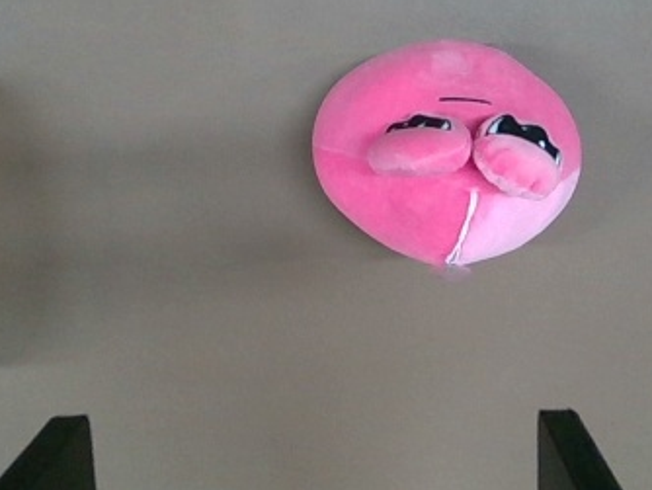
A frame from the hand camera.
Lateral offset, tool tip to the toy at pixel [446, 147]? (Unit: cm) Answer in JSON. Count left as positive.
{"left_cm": -5.9}

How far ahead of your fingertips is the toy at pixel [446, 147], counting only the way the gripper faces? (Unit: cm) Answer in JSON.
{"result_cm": 27.4}

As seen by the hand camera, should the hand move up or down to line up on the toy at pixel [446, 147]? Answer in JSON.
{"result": "up"}

